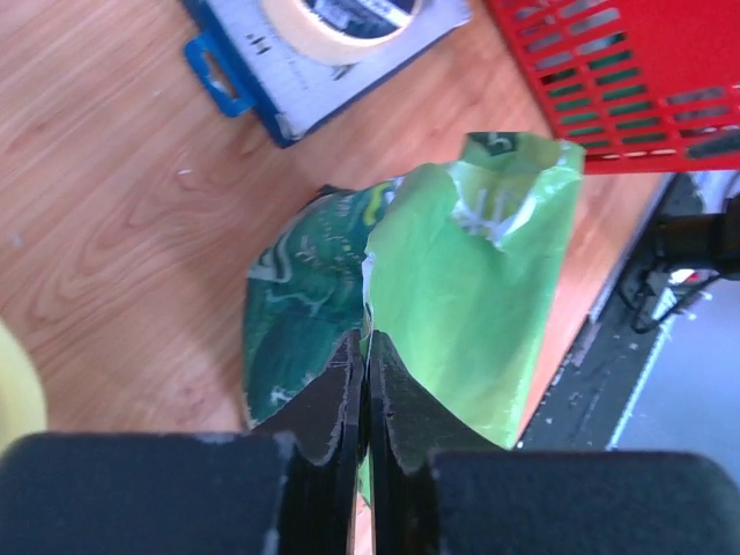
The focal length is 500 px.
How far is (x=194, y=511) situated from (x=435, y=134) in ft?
1.369

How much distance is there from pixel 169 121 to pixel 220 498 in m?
0.322

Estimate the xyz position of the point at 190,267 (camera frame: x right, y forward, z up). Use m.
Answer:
(-0.115, 0.318, 0.006)

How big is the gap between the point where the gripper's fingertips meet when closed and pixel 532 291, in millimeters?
87

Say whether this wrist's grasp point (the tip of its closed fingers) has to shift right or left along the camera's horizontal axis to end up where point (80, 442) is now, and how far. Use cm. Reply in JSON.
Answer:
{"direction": "left", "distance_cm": 1.8}

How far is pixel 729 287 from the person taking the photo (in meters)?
0.683

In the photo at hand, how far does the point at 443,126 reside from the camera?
0.424m

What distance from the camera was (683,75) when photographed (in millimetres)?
361

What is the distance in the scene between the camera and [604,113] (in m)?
0.431

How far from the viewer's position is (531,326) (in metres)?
0.198

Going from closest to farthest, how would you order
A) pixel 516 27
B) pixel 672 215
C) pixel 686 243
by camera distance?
1. pixel 516 27
2. pixel 686 243
3. pixel 672 215

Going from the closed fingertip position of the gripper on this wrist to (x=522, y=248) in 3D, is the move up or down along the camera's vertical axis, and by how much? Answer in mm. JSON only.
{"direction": "up", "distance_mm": 31}

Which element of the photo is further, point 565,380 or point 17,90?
point 565,380

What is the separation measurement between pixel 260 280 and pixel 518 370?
0.153 metres

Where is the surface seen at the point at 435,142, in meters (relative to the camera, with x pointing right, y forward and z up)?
(0.055, 0.420, 0.113)

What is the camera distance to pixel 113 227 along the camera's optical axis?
0.295 m

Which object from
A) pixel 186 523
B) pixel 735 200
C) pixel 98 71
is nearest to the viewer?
pixel 186 523

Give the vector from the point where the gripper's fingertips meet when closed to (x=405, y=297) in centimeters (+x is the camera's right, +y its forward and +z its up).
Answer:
(1.4, 2.8, 1.2)

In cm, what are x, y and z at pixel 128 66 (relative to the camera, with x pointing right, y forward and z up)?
(-14.5, 29.8, 12.7)

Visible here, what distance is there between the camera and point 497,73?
458 millimetres

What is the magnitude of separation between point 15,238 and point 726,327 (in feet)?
2.641

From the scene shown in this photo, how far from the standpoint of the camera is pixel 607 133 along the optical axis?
44.2 centimetres

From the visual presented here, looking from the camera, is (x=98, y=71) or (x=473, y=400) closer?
(x=473, y=400)

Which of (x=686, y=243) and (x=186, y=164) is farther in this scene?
(x=686, y=243)

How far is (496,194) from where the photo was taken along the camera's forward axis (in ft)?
0.713

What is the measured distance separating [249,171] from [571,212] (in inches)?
8.40

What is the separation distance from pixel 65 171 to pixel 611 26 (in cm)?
38.7
